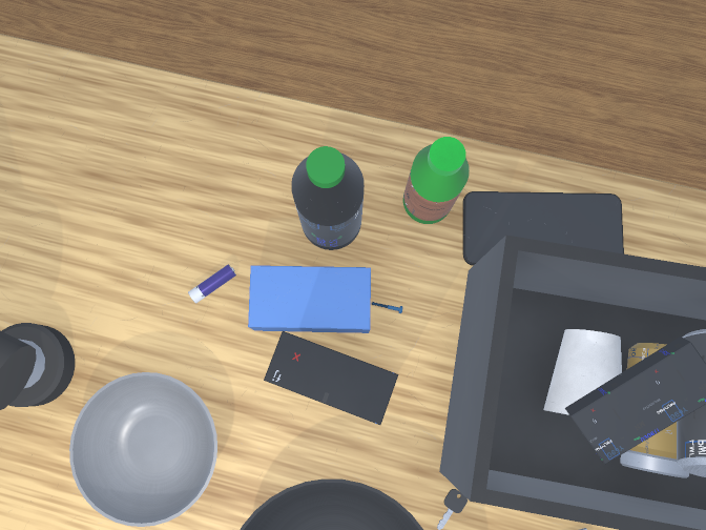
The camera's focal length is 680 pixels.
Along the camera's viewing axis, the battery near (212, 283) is 684 millimeters out.
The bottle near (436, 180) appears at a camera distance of 592 millimeters.
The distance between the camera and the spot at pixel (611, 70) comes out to 1406 millimeters.
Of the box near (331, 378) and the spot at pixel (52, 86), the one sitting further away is the spot at pixel (52, 86).
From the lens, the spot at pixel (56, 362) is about 649 millimeters away.
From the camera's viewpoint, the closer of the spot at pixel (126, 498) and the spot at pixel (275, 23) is the spot at pixel (126, 498).
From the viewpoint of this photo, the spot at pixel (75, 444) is 630 millimeters away.
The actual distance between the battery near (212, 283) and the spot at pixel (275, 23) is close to 903 millimeters.
